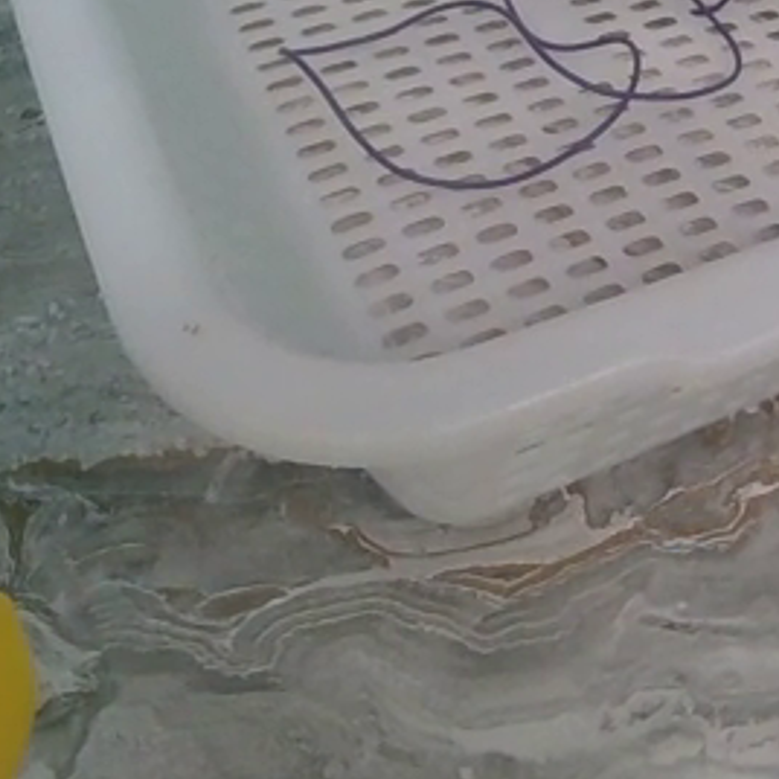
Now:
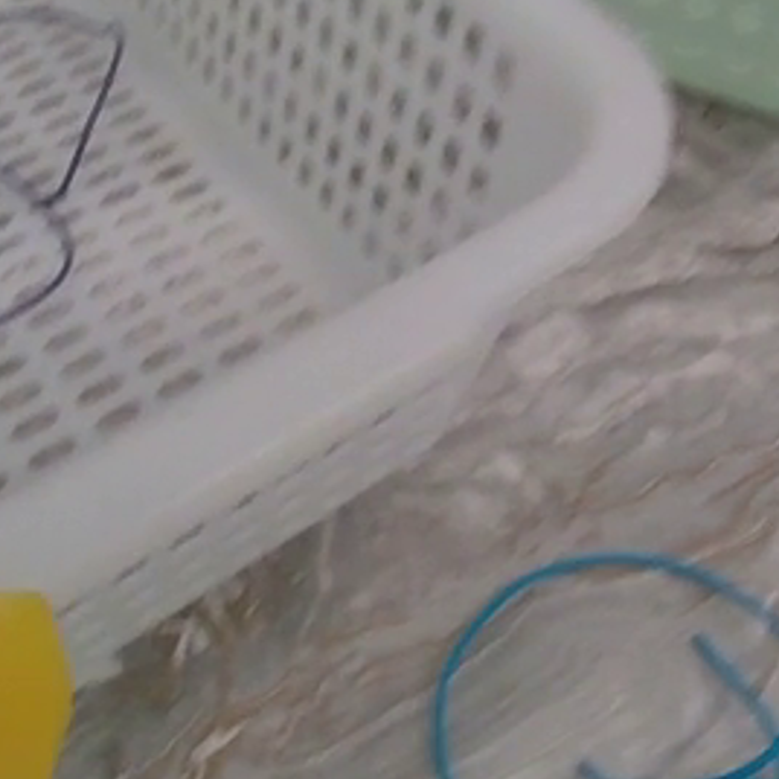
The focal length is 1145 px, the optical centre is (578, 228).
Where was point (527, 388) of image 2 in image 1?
out of view
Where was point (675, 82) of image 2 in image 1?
out of view
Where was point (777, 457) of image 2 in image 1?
out of view
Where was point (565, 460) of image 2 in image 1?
out of view
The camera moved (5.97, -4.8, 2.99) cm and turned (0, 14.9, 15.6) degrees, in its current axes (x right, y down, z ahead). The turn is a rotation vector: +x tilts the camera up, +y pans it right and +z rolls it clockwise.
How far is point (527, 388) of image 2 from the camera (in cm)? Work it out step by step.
In image 1: out of view, so can't triangulate
Depth by eye: about 28.4 cm
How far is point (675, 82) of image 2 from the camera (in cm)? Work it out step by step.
In image 1: out of view, so can't triangulate
Depth by eye: about 35.9 cm
